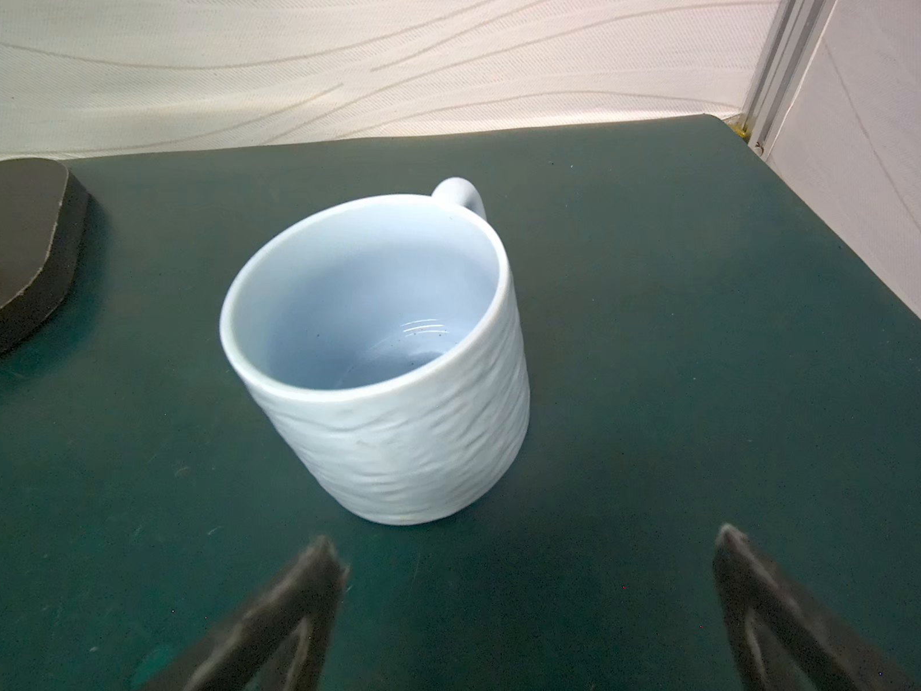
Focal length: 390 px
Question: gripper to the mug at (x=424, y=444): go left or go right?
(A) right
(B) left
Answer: (B) left

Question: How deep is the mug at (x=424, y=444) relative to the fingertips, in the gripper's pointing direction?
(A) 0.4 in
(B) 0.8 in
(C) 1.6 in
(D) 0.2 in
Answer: (C) 1.6 in

